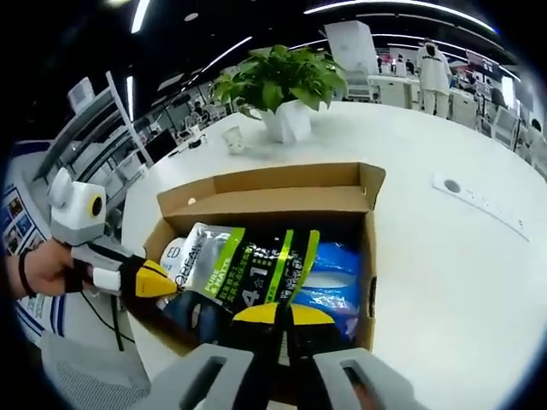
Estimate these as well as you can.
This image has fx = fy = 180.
Q1. need distance the potted plant at (278, 85) to point (239, 92)
Report lengths in inches.
A1. approx. 4.7 inches

Q2. How far is point (251, 82) located from point (236, 265)? Report lengths in inches.
A2. approx. 18.1 inches

Q3. Camera-to-potted plant at (278, 85) range? Report lengths in inches.
A3. approx. 13.1 inches

Q4. From where the camera stands, is point (239, 92) or point (365, 359) closer?
A4. point (365, 359)

Q5. Give the depth of point (236, 265) relative to the camera. Report lengths in inches.
A5. approx. 6.0 inches

Q6. From this vantage point, how far off is point (403, 149)? Report lengths in inches.
A6. approx. 13.7 inches

